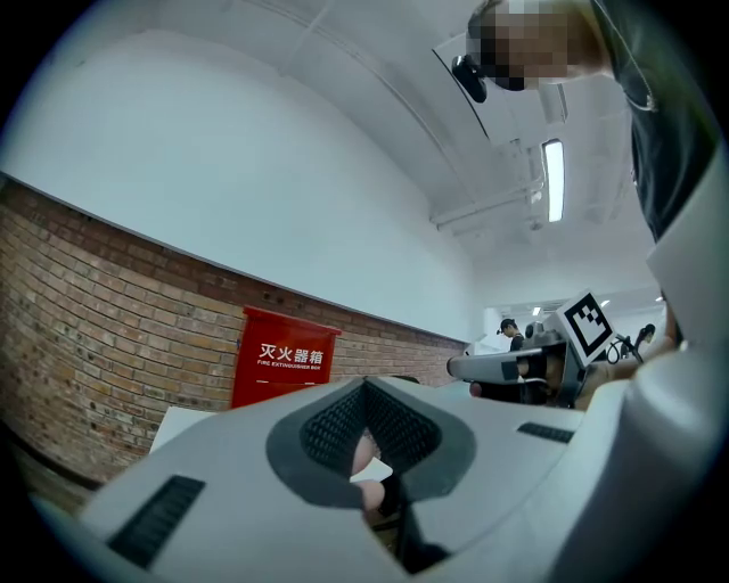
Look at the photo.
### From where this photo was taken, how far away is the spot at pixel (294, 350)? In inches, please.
21.6 inches

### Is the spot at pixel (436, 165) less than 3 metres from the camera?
Yes

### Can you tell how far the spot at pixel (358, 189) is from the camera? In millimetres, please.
1198 millimetres

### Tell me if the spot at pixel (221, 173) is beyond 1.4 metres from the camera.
No

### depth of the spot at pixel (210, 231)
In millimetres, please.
564 millimetres

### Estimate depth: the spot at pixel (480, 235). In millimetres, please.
2630 millimetres

